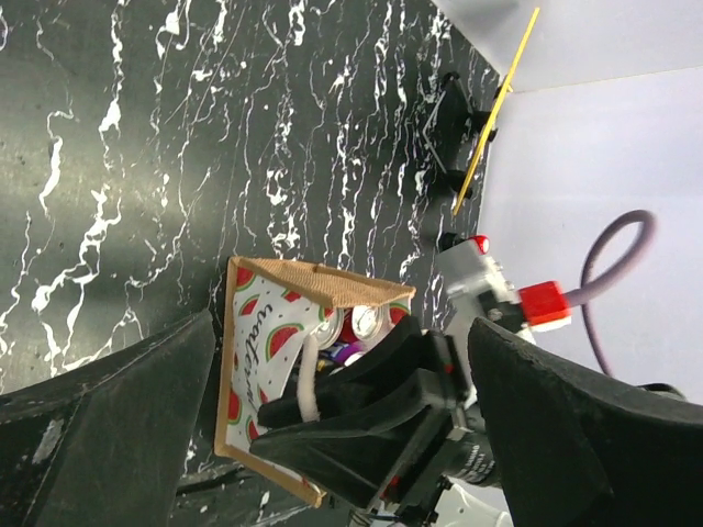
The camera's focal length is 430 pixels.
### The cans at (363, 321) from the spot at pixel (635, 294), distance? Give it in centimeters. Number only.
57.7

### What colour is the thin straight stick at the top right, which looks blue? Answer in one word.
Yellow

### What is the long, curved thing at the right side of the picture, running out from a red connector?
It is a purplish-grey cable.

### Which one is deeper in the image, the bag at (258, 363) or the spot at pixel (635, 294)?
spot at pixel (635, 294)

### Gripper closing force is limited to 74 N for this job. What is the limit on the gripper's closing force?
The closing force is limited to 74 N.

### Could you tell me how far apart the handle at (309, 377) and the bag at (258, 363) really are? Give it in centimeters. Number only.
13.1

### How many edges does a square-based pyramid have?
Eight edges

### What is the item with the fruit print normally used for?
Carrying things

